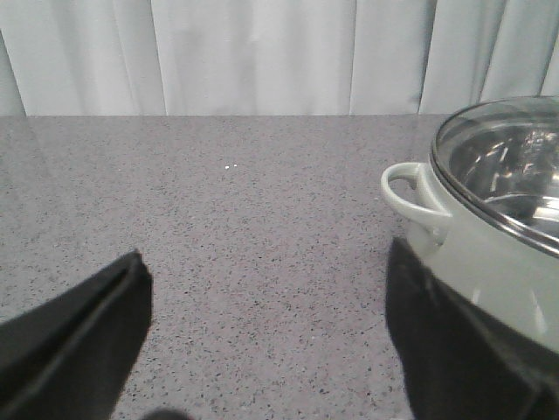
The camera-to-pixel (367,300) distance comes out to 0.383 m.
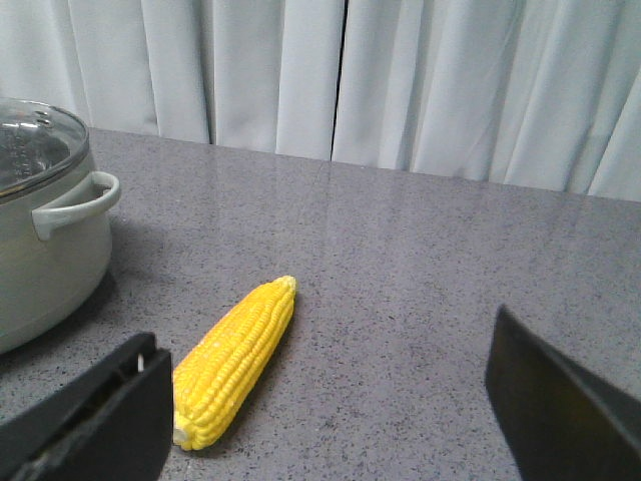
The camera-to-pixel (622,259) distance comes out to 0.585 m.
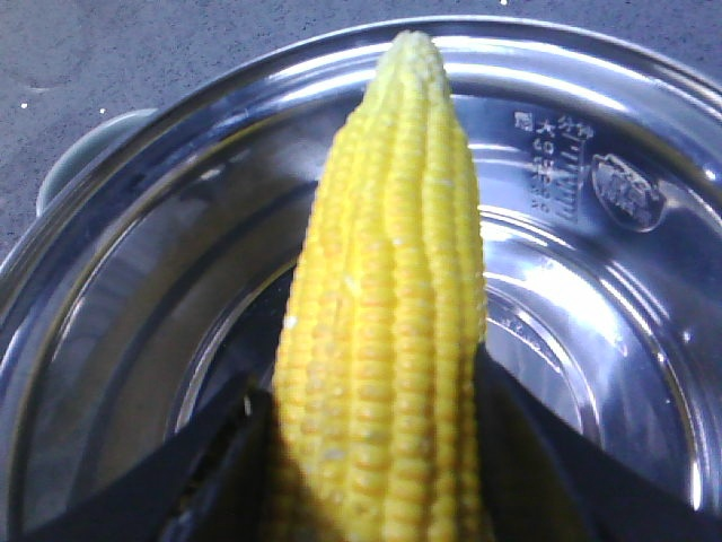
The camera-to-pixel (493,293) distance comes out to 0.230 m.
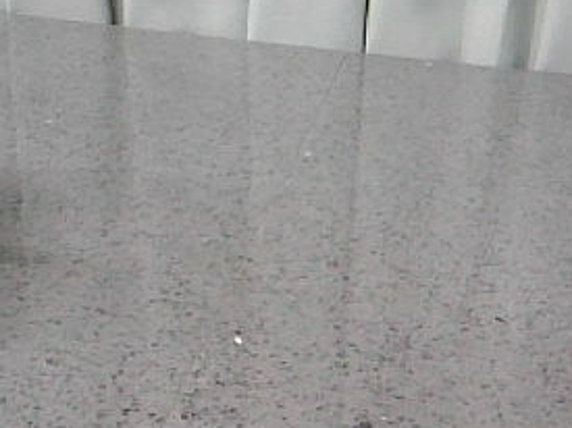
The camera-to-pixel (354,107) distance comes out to 0.681 m.
